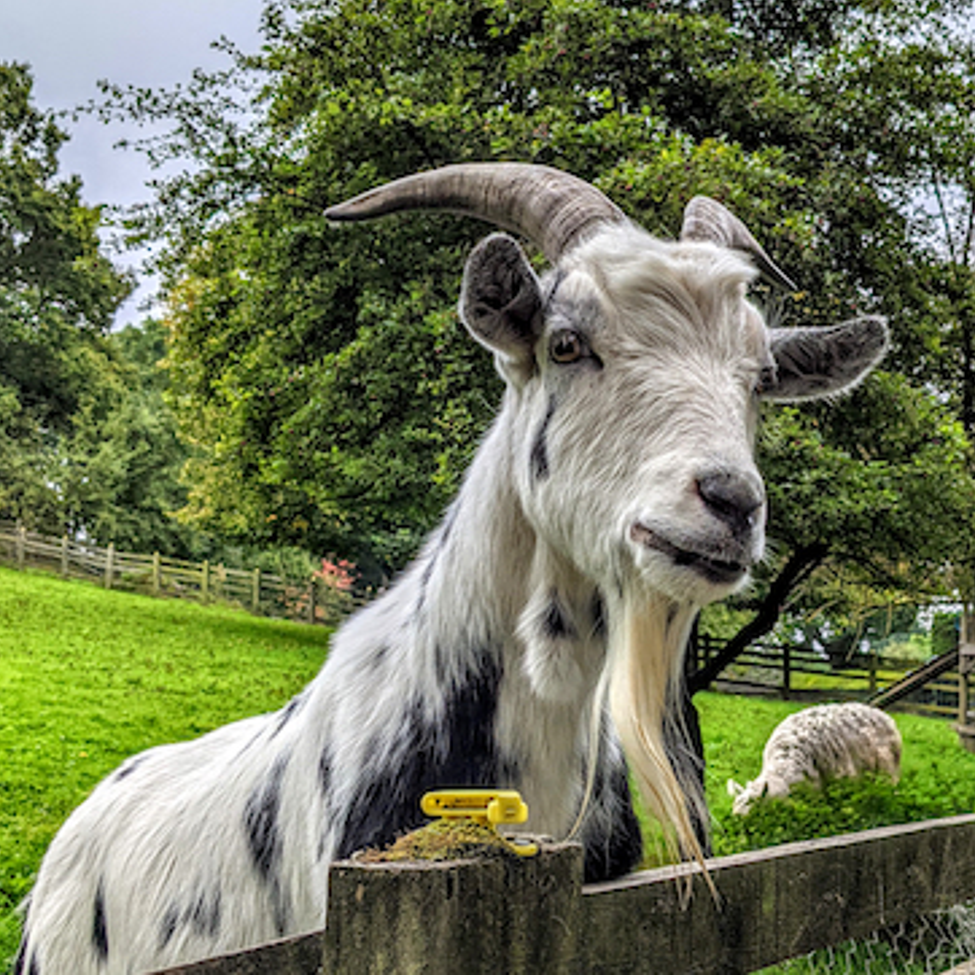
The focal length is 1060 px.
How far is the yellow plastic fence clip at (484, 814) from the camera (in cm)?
114.2
